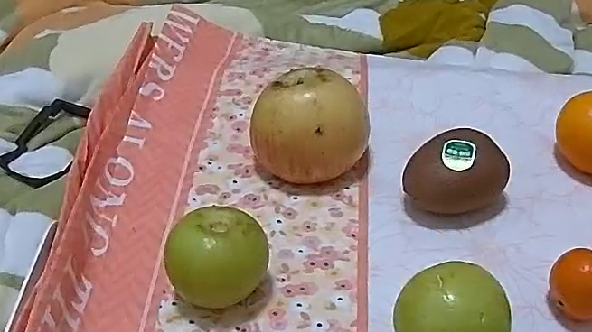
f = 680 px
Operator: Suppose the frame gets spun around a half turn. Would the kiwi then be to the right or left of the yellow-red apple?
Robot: left
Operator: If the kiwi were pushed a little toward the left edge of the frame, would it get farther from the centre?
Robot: no
